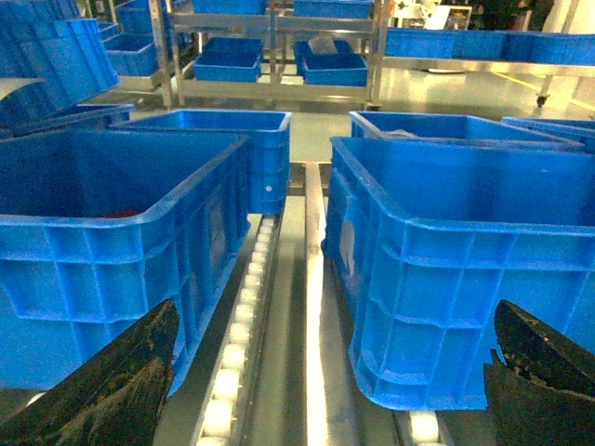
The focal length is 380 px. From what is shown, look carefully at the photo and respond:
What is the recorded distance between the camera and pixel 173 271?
0.30 meters

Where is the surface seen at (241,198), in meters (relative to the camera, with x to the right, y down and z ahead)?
(-0.104, -0.051, 0.598)

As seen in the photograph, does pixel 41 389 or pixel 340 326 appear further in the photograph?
pixel 340 326

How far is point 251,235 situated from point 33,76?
52.4cm

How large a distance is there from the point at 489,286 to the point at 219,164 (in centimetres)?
31.8

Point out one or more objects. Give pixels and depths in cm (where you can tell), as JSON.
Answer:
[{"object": "box", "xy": [465, 269], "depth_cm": 24.8}, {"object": "roller track", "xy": [243, 325], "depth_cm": 42.0}, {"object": "metal rail", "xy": [311, 308]}]

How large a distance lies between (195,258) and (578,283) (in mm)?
317

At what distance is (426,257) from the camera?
0.25 meters

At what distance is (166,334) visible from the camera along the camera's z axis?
91mm

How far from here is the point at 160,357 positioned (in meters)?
0.09

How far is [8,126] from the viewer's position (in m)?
0.65

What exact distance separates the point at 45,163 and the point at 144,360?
640mm

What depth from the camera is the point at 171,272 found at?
0.986ft

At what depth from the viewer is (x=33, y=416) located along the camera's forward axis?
65 millimetres

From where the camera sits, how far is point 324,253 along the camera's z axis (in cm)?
55.4

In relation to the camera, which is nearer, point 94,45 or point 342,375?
point 342,375

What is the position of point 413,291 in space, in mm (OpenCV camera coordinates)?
(73, 42, 256)

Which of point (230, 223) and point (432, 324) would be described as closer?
point (432, 324)
